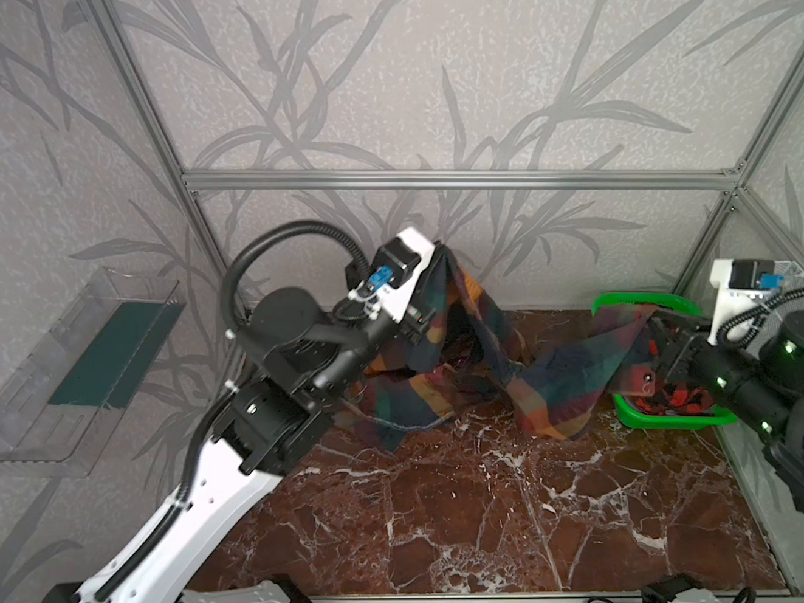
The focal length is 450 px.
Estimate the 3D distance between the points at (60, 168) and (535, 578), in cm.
103.6
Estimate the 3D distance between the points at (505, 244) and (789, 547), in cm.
87.3
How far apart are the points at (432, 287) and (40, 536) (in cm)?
67.7
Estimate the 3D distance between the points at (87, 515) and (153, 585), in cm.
50.7
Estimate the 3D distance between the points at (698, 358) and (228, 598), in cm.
61.7
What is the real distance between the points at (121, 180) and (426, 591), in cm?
92.8
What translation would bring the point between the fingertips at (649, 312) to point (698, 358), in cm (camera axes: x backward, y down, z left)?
9.2, 5.9, -1.0
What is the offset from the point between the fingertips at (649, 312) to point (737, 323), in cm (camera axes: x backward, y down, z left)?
12.5, 2.2, -3.0
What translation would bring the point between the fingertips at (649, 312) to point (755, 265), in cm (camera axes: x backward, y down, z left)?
13.4, -3.4, -4.1
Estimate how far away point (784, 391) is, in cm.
40.1
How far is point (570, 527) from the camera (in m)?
0.874
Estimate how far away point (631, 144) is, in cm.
94.4
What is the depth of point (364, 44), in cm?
79.8
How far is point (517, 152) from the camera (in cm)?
94.9
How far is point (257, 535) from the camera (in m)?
0.865
